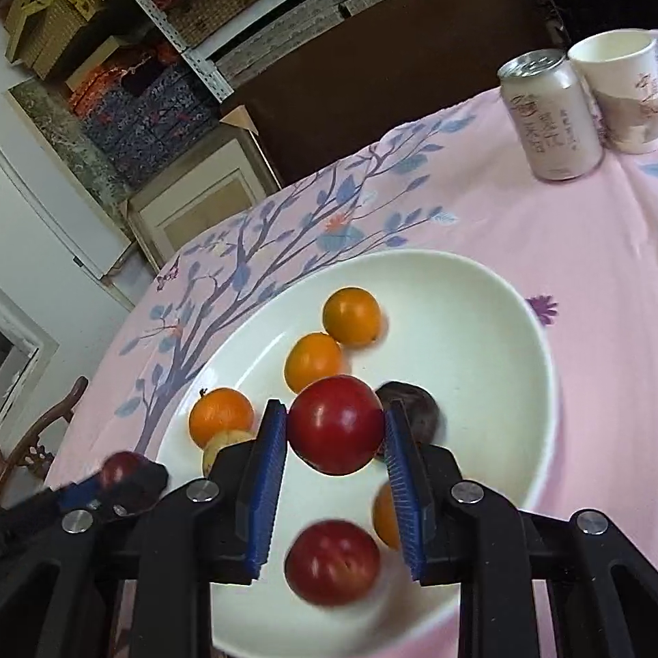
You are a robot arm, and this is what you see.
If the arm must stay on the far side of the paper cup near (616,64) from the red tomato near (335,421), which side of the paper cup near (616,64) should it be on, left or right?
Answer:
Right.
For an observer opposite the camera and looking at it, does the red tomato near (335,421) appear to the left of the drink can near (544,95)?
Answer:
No.
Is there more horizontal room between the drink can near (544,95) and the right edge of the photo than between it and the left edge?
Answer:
No.
